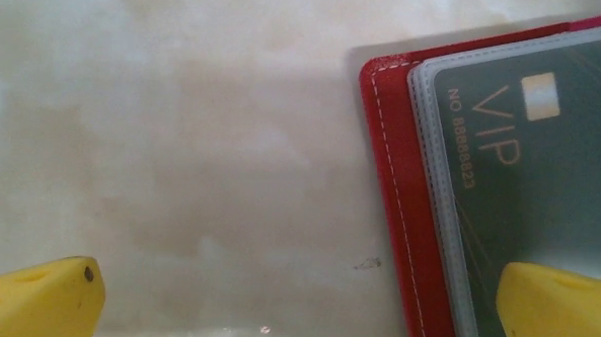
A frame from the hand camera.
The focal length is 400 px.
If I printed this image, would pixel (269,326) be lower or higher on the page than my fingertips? lower
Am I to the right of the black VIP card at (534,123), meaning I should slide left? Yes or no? no
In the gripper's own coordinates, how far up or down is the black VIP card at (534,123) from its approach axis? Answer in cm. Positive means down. -3.1
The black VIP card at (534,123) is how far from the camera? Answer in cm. 9.9
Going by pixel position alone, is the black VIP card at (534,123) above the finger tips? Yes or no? yes
